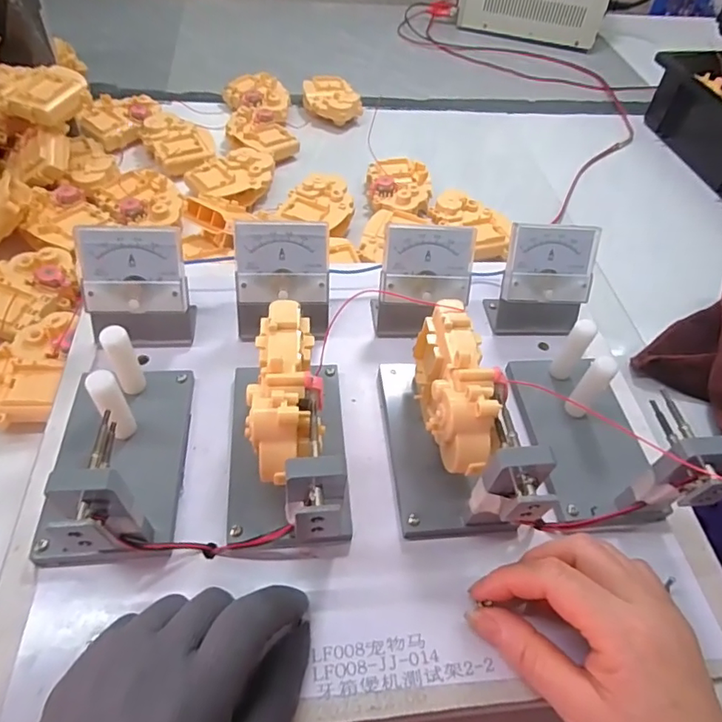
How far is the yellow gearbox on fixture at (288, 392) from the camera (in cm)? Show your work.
Edges: (286, 299), (280, 486)
True size ≈ 9.9 cm
Apparent size = √((286 − 280)² + (486 − 299)²) = 187 px
Focal length ≈ 520 px
Distance from the camera = focal length × true size ÷ apparent size = 520 × 9.9 ÷ 187 = 27.5 cm
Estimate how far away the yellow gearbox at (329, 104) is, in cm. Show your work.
Edges: (302, 101), (362, 102)
True size ≈ 8.2 cm
Apparent size = √((362 − 302)² + (102 − 101)²) = 60 px
Distance from the camera = focal length × true size ÷ apparent size = 520 × 8.2 ÷ 60 = 71.1 cm
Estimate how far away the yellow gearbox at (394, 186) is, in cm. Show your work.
Edges: (365, 186), (431, 187)
True size ≈ 7.7 cm
Apparent size = √((431 − 365)² + (187 − 186)²) = 66 px
Distance from the camera = focal length × true size ÷ apparent size = 520 × 7.7 ÷ 66 = 60.7 cm
